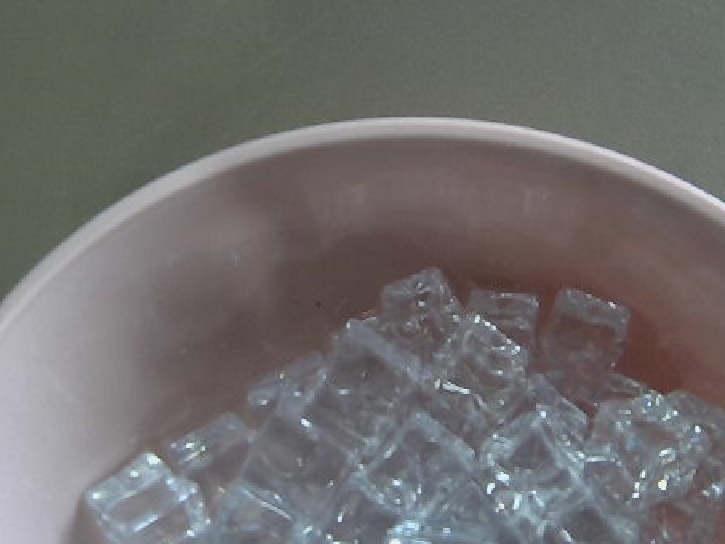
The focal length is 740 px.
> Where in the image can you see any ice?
(434, 437)
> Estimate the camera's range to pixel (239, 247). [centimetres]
16.7 centimetres
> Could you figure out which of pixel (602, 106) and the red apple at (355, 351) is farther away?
This image doesn't seem to have a red apple in it.
